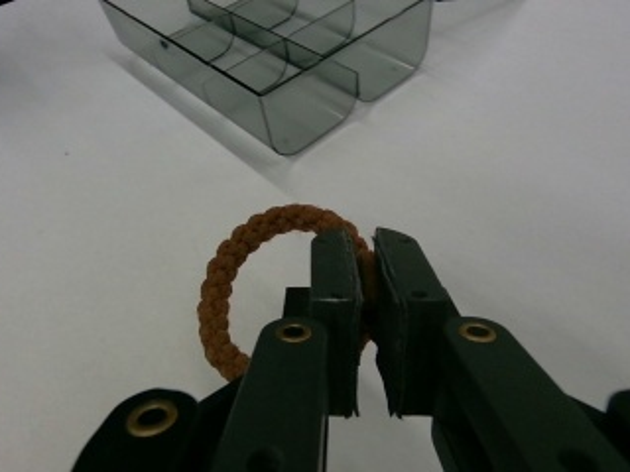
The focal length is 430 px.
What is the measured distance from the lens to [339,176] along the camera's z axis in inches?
8.58

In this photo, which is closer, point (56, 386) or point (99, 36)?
point (56, 386)

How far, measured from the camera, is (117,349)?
17.4cm

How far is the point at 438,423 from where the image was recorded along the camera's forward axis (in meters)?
0.07

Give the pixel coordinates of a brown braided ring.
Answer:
(233, 266)

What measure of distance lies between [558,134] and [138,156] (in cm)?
22.9

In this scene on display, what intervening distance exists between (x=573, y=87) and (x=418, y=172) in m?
0.11

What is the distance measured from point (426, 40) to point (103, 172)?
20.1 centimetres

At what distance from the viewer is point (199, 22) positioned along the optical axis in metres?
0.33

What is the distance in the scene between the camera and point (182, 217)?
21.5cm

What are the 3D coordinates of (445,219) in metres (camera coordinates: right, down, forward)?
(0.060, -0.008, 0.193)

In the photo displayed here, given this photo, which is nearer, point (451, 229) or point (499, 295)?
point (499, 295)

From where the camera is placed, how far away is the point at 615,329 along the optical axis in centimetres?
15.3

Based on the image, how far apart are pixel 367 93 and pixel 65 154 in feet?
0.60

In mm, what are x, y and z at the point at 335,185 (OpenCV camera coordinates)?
(11, -25, 215)

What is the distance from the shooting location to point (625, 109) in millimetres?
223

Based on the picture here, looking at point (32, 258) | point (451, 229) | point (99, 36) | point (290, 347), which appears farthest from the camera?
point (99, 36)

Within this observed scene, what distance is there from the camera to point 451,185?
0.673ft
